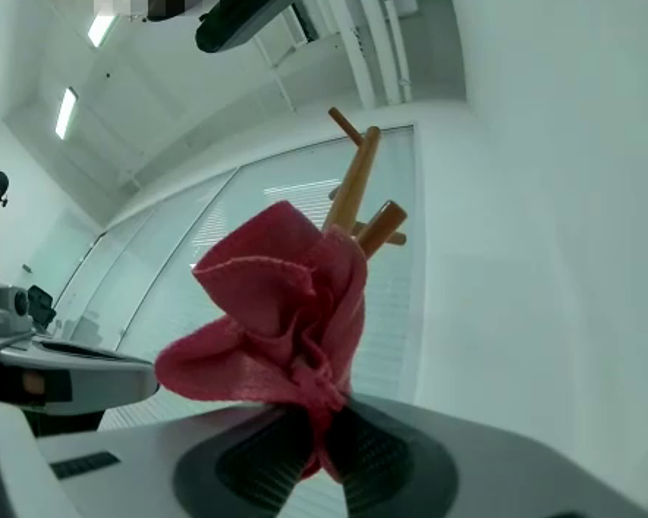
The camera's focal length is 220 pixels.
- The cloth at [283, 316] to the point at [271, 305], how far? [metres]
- Around 0.007 m.
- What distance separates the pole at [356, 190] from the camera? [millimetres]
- Around 264 mm.
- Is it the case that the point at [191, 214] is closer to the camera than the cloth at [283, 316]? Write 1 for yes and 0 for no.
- 0
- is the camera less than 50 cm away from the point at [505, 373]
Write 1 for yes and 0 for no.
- 1
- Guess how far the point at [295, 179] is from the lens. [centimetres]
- Around 90.2 cm.
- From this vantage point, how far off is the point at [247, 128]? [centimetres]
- Around 185.6 cm.
